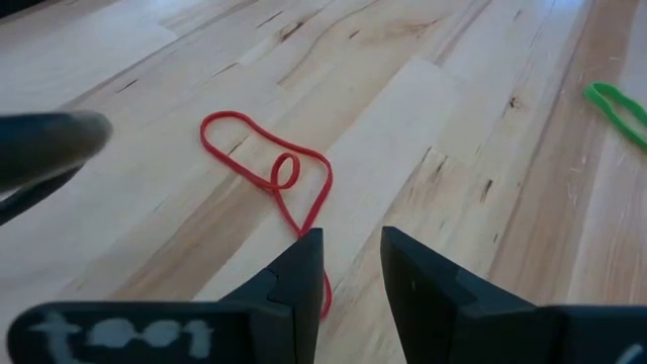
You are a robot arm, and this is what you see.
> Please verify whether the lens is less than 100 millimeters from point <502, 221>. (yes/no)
No.
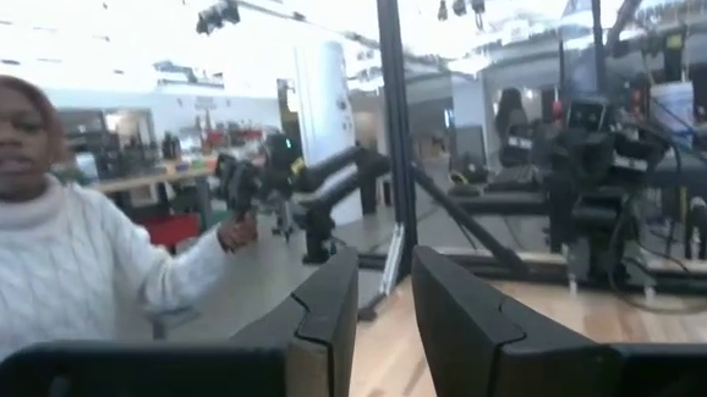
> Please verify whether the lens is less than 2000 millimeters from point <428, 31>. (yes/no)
No.
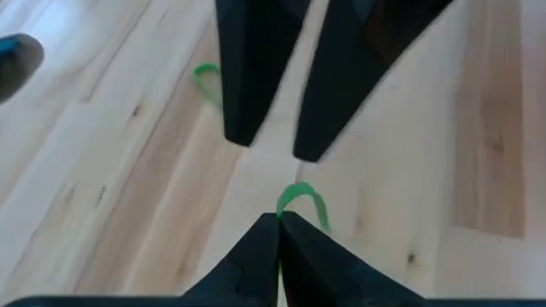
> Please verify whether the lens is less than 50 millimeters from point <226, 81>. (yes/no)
No.
